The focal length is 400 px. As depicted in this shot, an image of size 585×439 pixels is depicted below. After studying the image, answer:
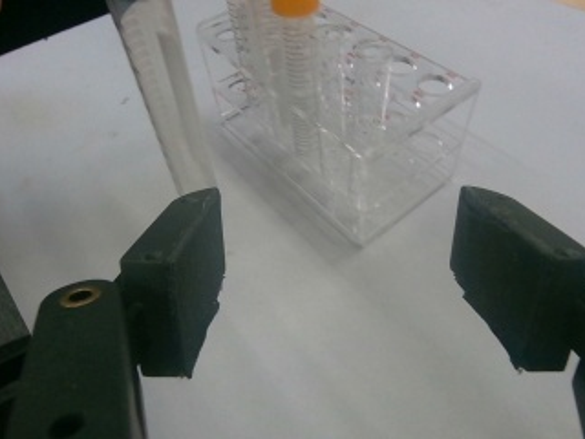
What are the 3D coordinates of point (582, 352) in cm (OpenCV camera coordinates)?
(5.3, 2.4, 7.0)

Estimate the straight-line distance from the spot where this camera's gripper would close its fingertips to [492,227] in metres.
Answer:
0.041

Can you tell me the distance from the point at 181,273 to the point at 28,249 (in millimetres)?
225

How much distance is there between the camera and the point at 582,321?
7.0 centimetres

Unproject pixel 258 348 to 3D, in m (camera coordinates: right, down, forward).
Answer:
(-0.017, 0.064, 0.198)

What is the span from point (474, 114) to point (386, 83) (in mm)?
117

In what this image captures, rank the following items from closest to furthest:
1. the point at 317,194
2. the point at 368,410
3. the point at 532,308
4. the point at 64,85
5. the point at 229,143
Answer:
1. the point at 532,308
2. the point at 368,410
3. the point at 317,194
4. the point at 229,143
5. the point at 64,85

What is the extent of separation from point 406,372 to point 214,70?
0.282 m

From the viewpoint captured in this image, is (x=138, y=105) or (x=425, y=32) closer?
(x=138, y=105)

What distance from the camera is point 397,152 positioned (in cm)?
22.3

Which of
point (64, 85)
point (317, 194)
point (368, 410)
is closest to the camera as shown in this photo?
point (368, 410)

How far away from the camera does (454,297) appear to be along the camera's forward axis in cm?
20.4

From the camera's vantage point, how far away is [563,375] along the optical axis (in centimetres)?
17.5

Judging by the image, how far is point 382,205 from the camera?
23.6 cm

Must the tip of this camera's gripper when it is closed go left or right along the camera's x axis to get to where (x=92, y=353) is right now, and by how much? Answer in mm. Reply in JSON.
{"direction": "left", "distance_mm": 43}

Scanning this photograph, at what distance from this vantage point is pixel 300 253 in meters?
0.229

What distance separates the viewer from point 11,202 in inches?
10.81

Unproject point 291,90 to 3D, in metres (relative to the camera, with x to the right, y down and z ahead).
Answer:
(0.000, -0.067, 0.205)

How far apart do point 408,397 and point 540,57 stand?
29.7cm

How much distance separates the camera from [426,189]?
0.244 m

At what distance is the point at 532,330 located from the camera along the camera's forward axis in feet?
0.243

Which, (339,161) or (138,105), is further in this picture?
(138,105)

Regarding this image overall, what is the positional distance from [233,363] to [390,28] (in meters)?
0.321

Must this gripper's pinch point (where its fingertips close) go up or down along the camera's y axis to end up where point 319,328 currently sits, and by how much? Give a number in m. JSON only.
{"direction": "down", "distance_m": 0.047}

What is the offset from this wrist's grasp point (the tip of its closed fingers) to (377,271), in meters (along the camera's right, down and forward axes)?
(0.033, 0.020, 0.105)

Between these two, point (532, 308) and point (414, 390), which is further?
point (414, 390)

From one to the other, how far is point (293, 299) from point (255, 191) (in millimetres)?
81
